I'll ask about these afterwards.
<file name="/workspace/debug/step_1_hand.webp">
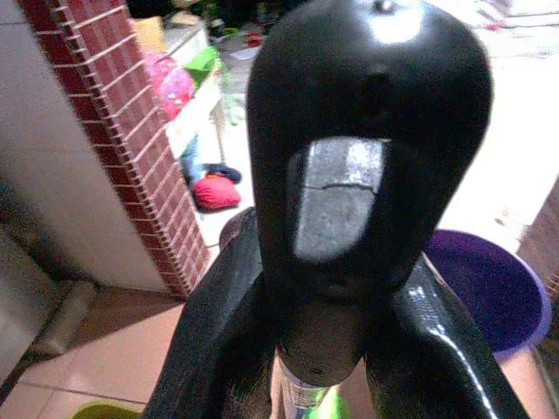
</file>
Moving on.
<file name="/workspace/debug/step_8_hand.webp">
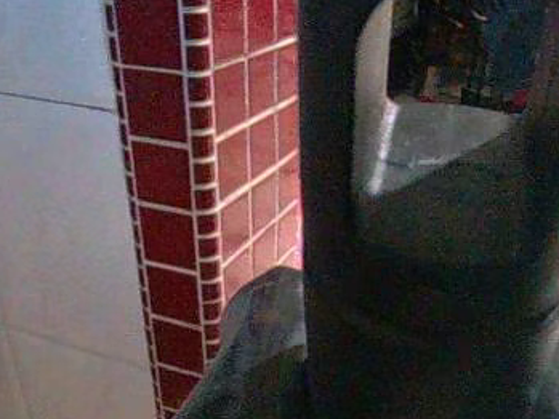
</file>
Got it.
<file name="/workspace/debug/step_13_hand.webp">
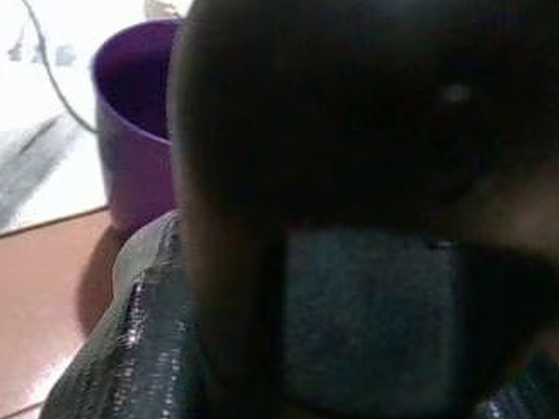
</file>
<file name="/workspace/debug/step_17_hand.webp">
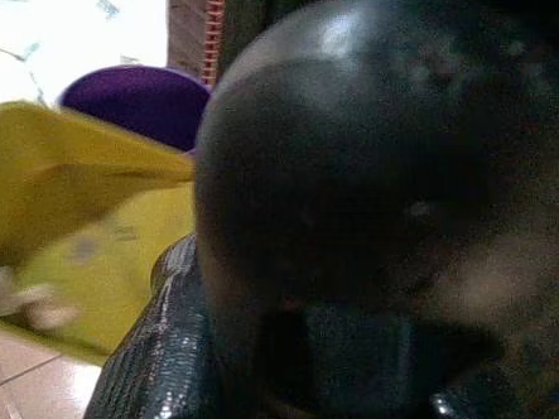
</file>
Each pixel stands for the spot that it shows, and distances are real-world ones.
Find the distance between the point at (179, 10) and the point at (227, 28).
176 mm
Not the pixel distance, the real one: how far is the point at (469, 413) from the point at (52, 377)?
897 mm
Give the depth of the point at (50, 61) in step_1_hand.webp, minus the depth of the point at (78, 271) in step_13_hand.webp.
-433 mm
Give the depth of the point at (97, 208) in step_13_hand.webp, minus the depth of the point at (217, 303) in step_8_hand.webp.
603 mm
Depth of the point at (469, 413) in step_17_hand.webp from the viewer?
62 mm
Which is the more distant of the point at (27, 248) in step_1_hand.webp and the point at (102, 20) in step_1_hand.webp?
The point at (27, 248) in step_1_hand.webp
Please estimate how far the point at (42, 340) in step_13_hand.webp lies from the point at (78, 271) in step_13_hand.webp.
121 mm
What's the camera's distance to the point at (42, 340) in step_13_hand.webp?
907 mm
